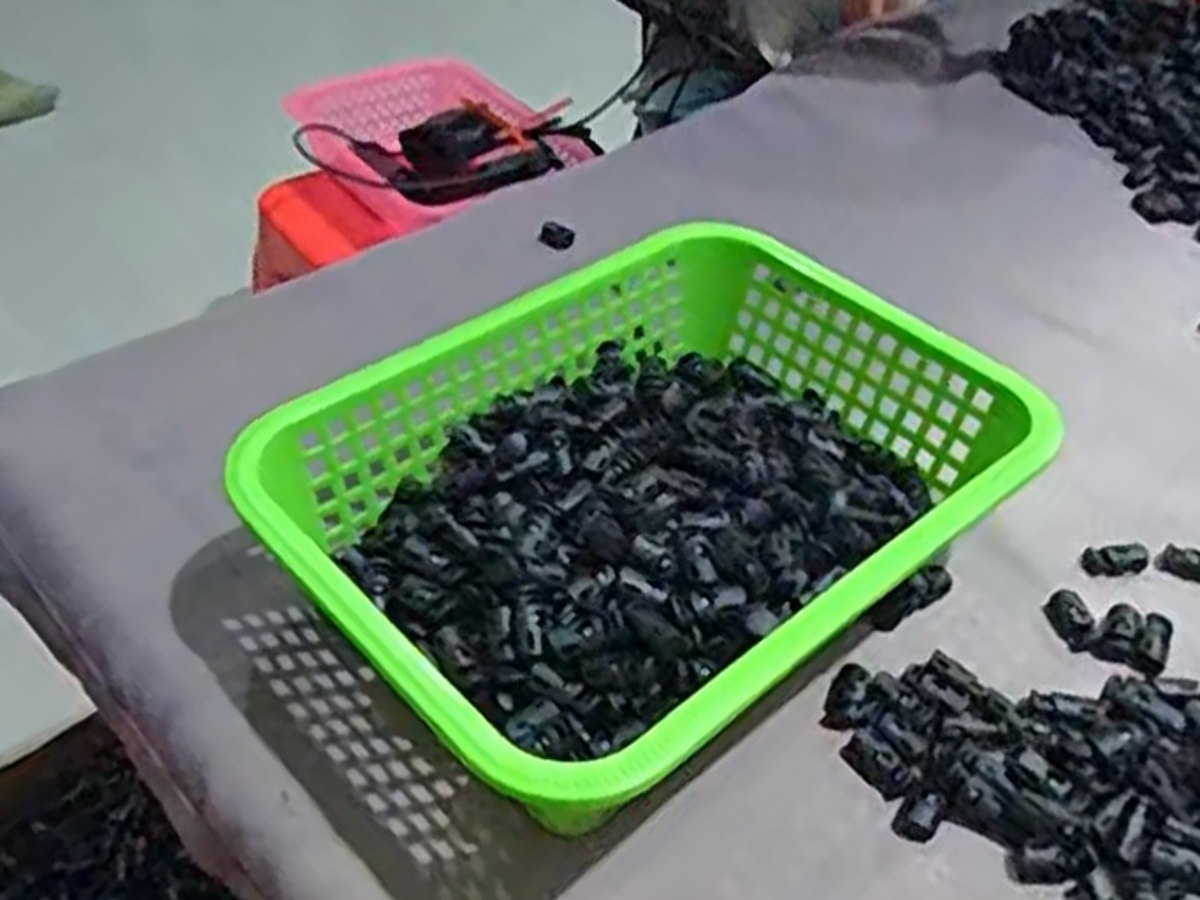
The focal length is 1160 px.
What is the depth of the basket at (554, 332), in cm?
49.4
